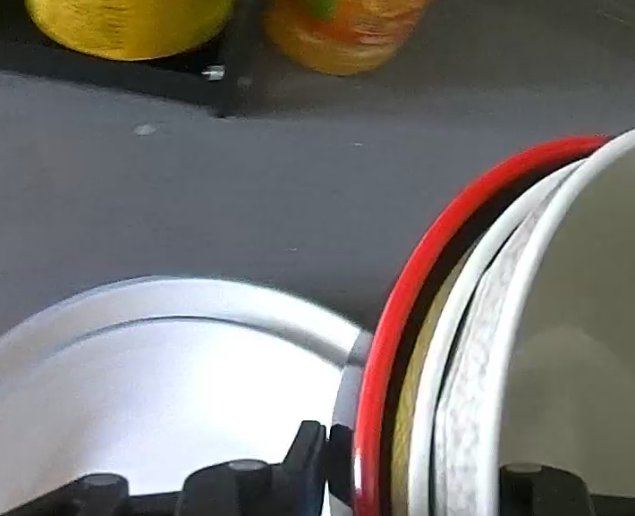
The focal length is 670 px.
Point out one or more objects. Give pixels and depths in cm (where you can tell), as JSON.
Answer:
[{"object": "white plate", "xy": [109, 388], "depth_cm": 23.6}, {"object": "red-rimmed bowl", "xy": [440, 255]}]

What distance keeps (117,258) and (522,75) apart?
27.5 centimetres

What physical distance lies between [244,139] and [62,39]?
9.9cm

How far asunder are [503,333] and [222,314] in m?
0.164

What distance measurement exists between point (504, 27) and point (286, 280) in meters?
0.245

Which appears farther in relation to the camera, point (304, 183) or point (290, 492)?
point (304, 183)

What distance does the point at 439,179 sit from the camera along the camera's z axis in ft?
1.128

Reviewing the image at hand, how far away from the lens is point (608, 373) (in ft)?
0.592

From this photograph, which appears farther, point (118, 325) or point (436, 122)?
point (436, 122)

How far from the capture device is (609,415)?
0.178 meters

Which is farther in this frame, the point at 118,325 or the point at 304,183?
the point at 304,183

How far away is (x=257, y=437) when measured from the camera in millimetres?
250

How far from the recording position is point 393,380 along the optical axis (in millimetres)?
111

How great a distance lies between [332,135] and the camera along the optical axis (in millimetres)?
332

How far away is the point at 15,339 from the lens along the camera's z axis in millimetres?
213

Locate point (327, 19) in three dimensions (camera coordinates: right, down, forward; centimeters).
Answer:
(0.3, -11.3, 30.1)

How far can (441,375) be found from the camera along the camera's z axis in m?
0.104

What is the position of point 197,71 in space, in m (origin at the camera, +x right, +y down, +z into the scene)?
(-0.055, -0.084, 0.289)
